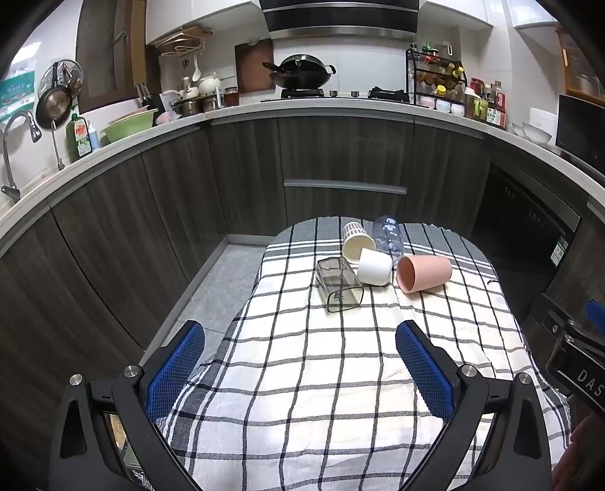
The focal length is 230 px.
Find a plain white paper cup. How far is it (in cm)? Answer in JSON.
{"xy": [374, 268], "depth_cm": 42.3}
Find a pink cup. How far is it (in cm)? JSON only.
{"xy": [419, 273], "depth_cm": 38.9}
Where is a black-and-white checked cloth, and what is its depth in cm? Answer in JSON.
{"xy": [307, 397], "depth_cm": 28.4}
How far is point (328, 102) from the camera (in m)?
0.802
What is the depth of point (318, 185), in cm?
107.3
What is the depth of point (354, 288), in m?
0.449
